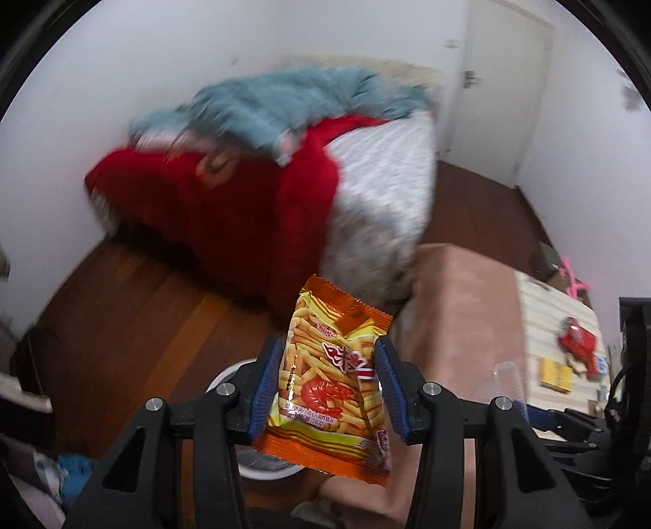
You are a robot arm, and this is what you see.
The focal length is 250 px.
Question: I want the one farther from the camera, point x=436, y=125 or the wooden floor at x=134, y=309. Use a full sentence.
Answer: Ranking point x=436, y=125 and the wooden floor at x=134, y=309 by depth, the farther comes out as point x=436, y=125.

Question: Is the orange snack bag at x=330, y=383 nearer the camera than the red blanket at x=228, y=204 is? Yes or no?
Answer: yes

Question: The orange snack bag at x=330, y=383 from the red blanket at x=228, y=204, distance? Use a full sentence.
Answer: The direct distance between the orange snack bag at x=330, y=383 and the red blanket at x=228, y=204 works out to 63.9 cm.

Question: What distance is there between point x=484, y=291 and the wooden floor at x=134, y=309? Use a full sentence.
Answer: The segment joining point x=484, y=291 and the wooden floor at x=134, y=309 has a length of 121.0 cm.

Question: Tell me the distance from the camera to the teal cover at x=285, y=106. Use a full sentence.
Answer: The teal cover at x=285, y=106 has a depth from the camera of 53.6 cm.

